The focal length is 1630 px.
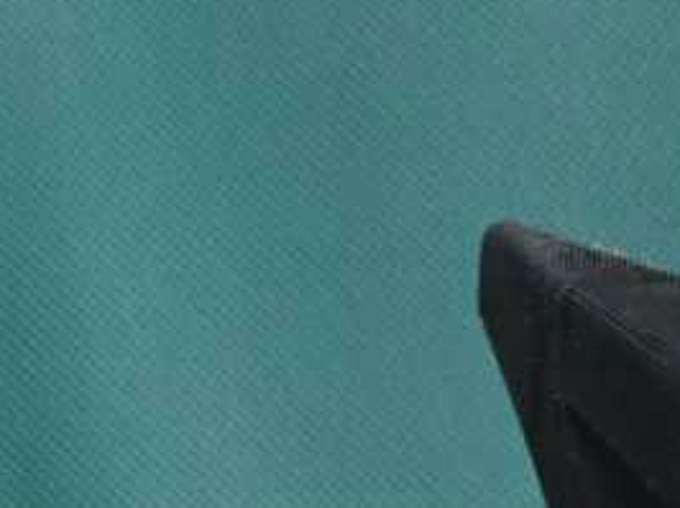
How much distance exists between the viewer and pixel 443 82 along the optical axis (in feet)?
0.781

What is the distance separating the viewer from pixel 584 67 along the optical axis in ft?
0.783

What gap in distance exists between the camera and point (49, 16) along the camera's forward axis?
0.236 meters

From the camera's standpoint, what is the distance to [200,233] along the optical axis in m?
0.236

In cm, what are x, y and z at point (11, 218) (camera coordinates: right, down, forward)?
(-4.8, -0.5, 23.5)

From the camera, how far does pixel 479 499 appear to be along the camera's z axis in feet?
0.776

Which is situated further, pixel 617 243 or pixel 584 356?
pixel 617 243

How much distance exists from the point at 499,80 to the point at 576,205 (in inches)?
0.83

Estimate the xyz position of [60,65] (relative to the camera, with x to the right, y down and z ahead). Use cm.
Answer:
(-4.1, -2.8, 23.6)

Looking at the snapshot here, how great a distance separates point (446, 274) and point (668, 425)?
120 mm

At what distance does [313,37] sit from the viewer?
0.237 metres

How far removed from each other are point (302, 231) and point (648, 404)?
0.119 m

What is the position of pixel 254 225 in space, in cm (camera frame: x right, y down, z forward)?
(-1.2, -0.4, 23.6)

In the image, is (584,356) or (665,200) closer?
(584,356)

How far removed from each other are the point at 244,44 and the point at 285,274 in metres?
0.034

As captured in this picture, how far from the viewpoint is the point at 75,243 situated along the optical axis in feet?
0.771

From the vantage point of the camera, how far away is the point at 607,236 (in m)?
0.238

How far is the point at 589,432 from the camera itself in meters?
0.142

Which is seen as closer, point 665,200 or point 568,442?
point 568,442
